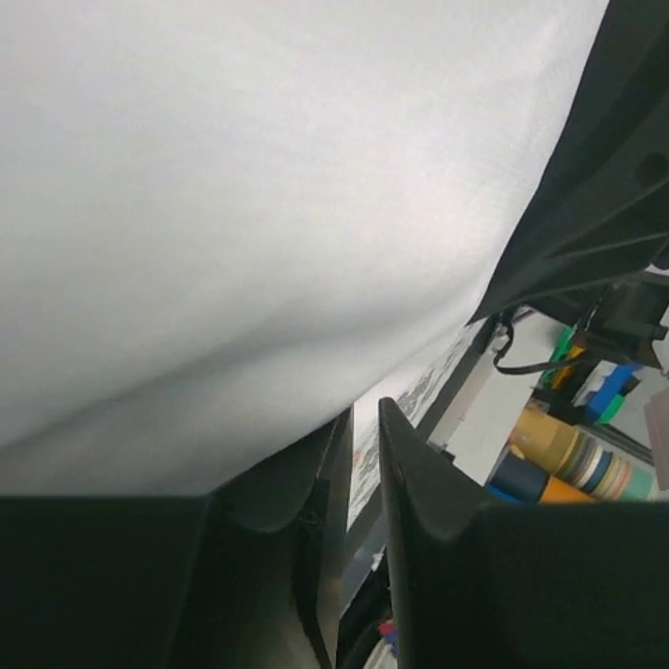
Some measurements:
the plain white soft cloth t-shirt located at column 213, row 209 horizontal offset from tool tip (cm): 1.7 left
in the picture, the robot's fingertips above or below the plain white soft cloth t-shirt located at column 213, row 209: below
